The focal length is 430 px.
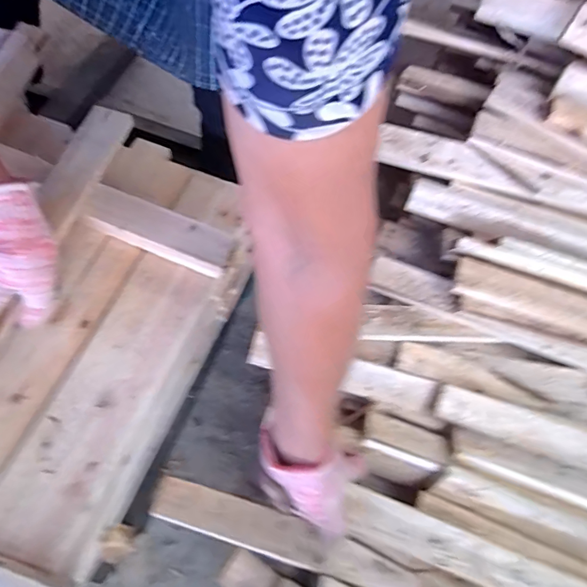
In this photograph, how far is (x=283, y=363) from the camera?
0.323m

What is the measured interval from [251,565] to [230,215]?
38.6cm

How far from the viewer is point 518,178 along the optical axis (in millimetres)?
518

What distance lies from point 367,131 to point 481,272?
1.159 ft

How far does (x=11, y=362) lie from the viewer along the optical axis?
15.57 inches

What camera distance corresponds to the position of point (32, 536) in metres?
0.345

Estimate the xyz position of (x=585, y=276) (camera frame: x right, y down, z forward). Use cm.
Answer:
(33.4, -2.0, 49.1)

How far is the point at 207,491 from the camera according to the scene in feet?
1.554

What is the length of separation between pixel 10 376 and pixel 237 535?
277mm

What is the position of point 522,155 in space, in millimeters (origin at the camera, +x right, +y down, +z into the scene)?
(272, -165, 510)

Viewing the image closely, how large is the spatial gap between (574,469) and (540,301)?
0.626 feet

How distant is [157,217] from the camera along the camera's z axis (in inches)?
17.52

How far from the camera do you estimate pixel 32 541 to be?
343mm

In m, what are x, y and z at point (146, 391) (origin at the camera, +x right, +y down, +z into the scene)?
(-0.139, 0.092, 0.405)

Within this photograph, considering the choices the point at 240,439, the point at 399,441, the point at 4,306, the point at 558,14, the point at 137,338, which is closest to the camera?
the point at 4,306

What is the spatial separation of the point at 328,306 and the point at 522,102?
44.8 cm

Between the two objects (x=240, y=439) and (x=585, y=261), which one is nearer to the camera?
(x=585, y=261)

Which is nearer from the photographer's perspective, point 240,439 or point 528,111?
point 528,111

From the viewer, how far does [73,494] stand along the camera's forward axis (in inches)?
14.28

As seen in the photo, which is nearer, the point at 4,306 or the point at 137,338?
the point at 4,306

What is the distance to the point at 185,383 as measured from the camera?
1.959 ft

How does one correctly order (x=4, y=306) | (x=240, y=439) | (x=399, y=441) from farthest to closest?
(x=240, y=439) > (x=399, y=441) > (x=4, y=306)

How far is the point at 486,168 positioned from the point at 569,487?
0.375 meters
